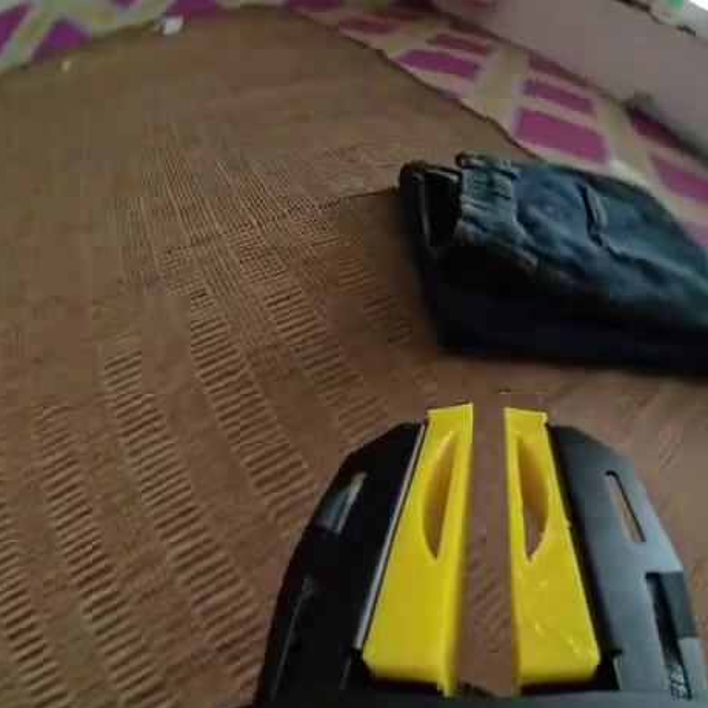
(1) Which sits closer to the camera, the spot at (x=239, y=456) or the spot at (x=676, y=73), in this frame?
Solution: spot at (x=239, y=456)
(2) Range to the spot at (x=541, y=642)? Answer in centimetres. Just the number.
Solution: 5.4
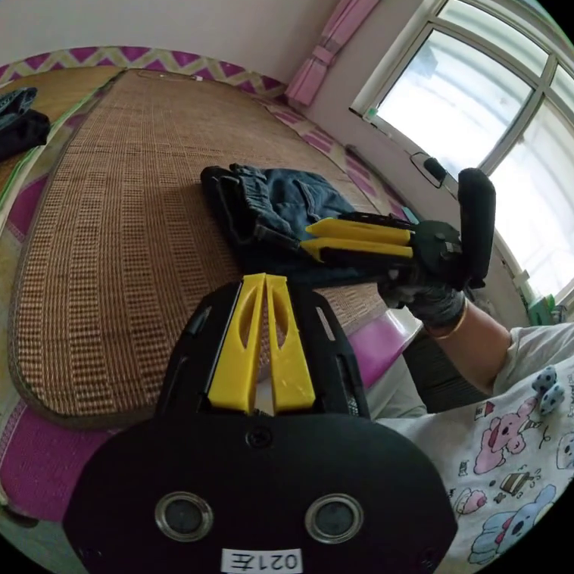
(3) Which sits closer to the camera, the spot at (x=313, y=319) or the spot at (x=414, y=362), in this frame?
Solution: spot at (x=313, y=319)
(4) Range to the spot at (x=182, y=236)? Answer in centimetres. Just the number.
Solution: 27.1
